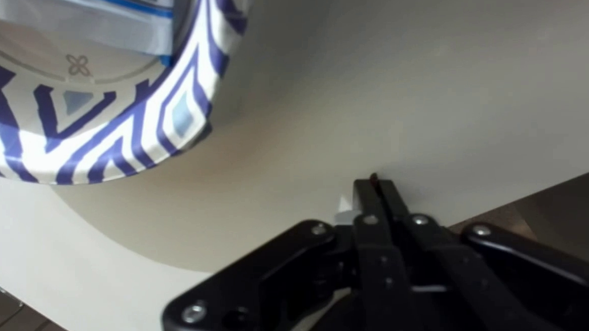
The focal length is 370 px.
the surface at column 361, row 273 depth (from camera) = 3.6 inches
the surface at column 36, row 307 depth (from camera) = 9.5 inches
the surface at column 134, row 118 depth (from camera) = 5.4 inches
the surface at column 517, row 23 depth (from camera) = 5.4 inches
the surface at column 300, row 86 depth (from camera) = 6.1 inches
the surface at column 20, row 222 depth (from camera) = 7.9 inches
